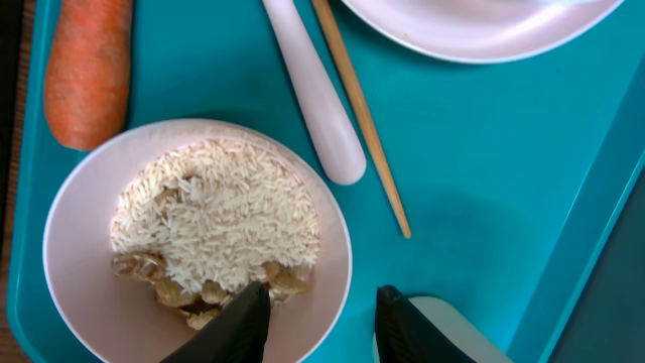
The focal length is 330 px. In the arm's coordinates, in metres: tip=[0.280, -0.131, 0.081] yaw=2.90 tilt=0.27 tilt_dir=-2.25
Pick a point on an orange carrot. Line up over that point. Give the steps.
Orange carrot: at (88, 67)
Going straight down, the gripper lands at: (305, 219)
Offset right in the image ~ -0.087 m
Offset up in the image ~ 0.070 m
Image right, in the arm's axes = (cos(yaw), sin(yaw)) = (cos(2.90), sin(2.90)) = (-0.971, 0.239)
Image up, in the arm's axes = (-sin(yaw), cos(yaw)) = (-0.239, -0.971)
Move = offset right * image right + offset up * image up = -0.087 * (-0.971, 0.239) + 0.070 * (-0.239, -0.971) = (0.068, -0.089) m
New position = tip + move = (0.280, -0.131) + (0.068, -0.089) = (0.348, -0.220) m
Length of the move = sqrt(0.068**2 + (-0.089)**2) = 0.112 m
Already lined up (within 0.02 m)? 0.112 >= 0.02, so no
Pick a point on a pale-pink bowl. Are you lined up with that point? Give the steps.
Pale-pink bowl: at (128, 329)
Going straight down, the gripper lands at: (305, 219)
Offset right in the image ~ -0.081 m
Offset up in the image ~ -0.044 m
Image right, in the arm's axes = (cos(yaw), sin(yaw)) = (cos(2.90), sin(2.90)) = (-0.971, 0.239)
Image up, in the arm's axes = (-sin(yaw), cos(yaw)) = (-0.239, -0.971)
Move = offset right * image right + offset up * image up = -0.081 * (-0.971, 0.239) + (-0.044) * (-0.239, -0.971) = (0.089, 0.023) m
New position = tip + move = (0.280, -0.131) + (0.089, 0.023) = (0.369, -0.108) m
Length of the move = sqrt(0.089**2 + 0.023**2) = 0.092 m
Lined up (within 0.02 m)? 0.092 >= 0.02, so no
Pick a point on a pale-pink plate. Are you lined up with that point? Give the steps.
Pale-pink plate: at (480, 31)
Going straight down, the gripper lands at: (305, 219)
Offset right in the image ~ 0.084 m
Offset up in the image ~ 0.091 m
Image right, in the arm's axes = (cos(yaw), sin(yaw)) = (cos(2.90), sin(2.90)) = (-0.971, 0.239)
Image up, in the arm's axes = (-sin(yaw), cos(yaw)) = (-0.239, -0.971)
Move = offset right * image right + offset up * image up = 0.084 * (-0.971, 0.239) + 0.091 * (-0.239, -0.971) = (-0.103, -0.068) m
New position = tip + move = (0.280, -0.131) + (-0.103, -0.068) = (0.177, -0.199) m
Length of the move = sqrt((-0.103)**2 + (-0.068)**2) = 0.123 m
Lined up (within 0.02 m)? 0.123 >= 0.02, so no
